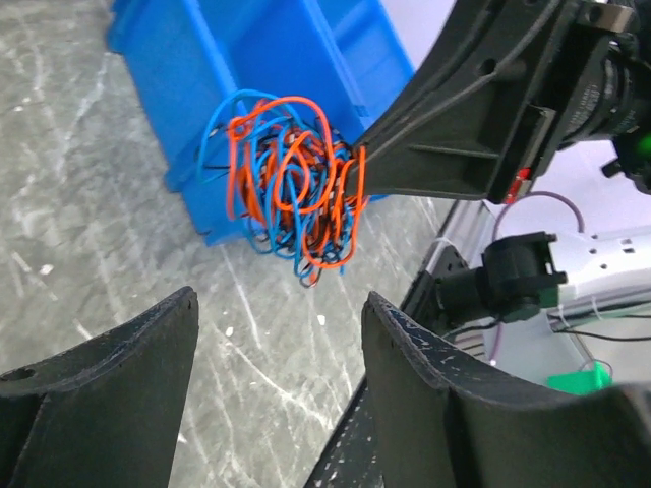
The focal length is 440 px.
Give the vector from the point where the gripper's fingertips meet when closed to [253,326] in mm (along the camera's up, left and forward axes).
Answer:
(-53, 46, 225)

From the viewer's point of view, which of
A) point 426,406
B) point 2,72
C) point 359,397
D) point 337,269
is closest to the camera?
point 426,406

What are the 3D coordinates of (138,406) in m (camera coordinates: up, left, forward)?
(-0.034, 0.039, 0.090)

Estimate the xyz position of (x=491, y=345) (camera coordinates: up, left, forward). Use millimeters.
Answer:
(-144, -235, 637)

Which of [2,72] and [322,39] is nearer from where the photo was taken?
[2,72]

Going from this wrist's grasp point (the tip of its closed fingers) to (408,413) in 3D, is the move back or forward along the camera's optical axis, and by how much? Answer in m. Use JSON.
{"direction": "back", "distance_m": 0.062}

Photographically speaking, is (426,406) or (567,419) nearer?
(567,419)

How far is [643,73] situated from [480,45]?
4.57 inches

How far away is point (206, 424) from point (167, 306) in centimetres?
23.2

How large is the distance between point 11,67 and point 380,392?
0.354 meters

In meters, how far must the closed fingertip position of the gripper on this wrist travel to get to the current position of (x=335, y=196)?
0.062

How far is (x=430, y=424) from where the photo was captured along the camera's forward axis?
0.073 meters

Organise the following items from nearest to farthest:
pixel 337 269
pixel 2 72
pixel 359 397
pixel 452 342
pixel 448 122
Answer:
1. pixel 448 122
2. pixel 2 72
3. pixel 359 397
4. pixel 337 269
5. pixel 452 342

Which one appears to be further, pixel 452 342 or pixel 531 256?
pixel 452 342

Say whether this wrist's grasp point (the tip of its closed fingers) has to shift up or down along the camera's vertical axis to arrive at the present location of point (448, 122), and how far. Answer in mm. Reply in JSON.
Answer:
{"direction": "up", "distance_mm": 75}

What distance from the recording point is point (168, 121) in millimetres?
353

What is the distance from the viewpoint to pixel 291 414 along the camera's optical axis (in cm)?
36.9

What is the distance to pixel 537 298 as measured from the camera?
1.566ft

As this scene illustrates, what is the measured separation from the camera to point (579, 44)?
0.660 ft

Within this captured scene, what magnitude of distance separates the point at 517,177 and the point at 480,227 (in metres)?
0.562

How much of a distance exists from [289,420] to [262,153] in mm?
264

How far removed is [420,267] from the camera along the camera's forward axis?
58.9 centimetres

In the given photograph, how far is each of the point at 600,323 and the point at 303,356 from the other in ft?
2.079

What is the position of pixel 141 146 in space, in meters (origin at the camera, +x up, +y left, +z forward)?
(0.082, 0.154, 0.359)

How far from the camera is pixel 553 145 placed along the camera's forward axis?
0.219 metres

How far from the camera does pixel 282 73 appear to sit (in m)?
0.437

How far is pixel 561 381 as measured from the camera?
0.703m
